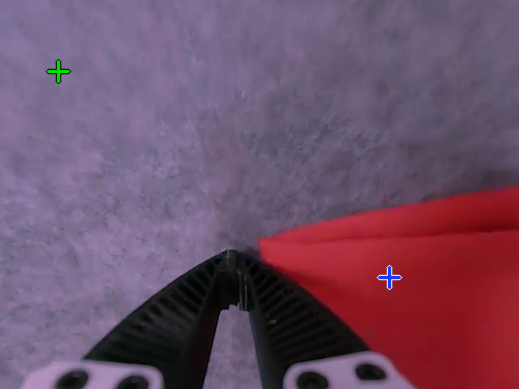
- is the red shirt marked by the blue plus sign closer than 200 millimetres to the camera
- yes
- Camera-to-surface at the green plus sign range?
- approximately 110 millimetres
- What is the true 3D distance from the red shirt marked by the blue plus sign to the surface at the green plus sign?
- approximately 120 millimetres
